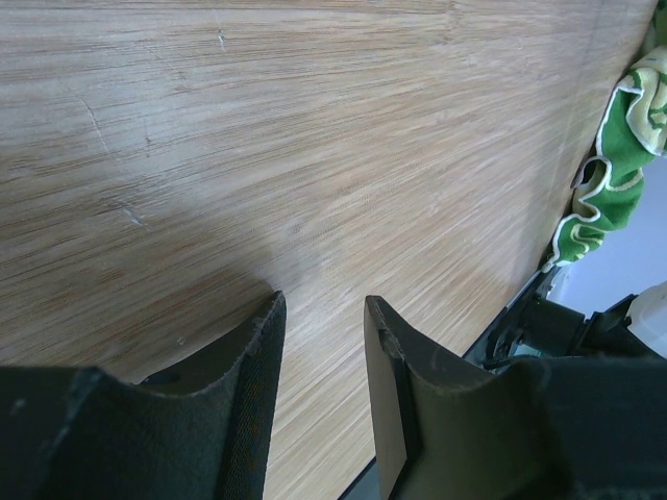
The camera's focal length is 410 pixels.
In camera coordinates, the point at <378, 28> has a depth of 14.1 centimetres.
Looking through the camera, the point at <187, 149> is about 10.3 centimetres away.
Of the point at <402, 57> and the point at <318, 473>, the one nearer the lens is the point at <402, 57>.
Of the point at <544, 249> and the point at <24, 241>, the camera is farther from the point at <544, 249>.
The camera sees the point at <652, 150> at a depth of 50.9 centimetres.
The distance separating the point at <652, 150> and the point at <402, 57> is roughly 51.6 centimetres.
